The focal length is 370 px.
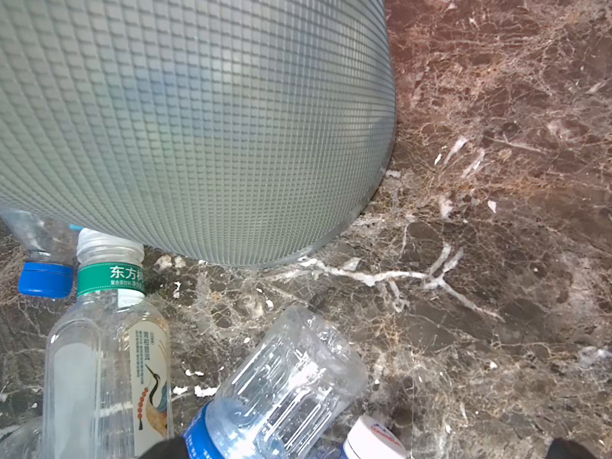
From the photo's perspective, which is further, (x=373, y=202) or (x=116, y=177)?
(x=373, y=202)

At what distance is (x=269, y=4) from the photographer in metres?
0.125

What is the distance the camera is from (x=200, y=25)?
0.382 feet

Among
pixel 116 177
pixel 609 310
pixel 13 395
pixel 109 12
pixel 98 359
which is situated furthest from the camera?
pixel 13 395

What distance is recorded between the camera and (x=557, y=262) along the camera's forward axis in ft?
0.677

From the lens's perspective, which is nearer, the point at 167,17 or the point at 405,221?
the point at 167,17

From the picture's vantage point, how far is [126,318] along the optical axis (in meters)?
0.263

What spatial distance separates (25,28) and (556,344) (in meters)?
0.256

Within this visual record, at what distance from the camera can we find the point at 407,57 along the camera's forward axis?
0.943 feet

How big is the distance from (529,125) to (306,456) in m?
0.243

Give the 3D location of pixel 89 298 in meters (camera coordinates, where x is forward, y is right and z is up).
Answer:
(0.268, -0.141, -0.044)

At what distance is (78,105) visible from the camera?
117 mm

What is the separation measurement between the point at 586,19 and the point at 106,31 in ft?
0.983

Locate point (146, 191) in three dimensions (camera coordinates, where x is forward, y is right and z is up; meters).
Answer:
(0.155, -0.060, 0.013)

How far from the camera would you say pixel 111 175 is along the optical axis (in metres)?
0.142

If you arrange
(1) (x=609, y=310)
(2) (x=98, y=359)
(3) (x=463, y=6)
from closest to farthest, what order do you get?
(1) (x=609, y=310)
(2) (x=98, y=359)
(3) (x=463, y=6)

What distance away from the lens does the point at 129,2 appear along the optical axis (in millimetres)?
103

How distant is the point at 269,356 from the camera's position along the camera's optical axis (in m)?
0.196

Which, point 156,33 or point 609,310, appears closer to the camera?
point 156,33

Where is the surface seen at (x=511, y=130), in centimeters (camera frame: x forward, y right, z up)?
(24.0, 14.4, 6.4)

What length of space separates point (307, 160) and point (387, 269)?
0.324 feet

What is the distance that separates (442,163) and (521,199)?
0.059 metres

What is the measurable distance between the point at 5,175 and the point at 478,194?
23.5cm
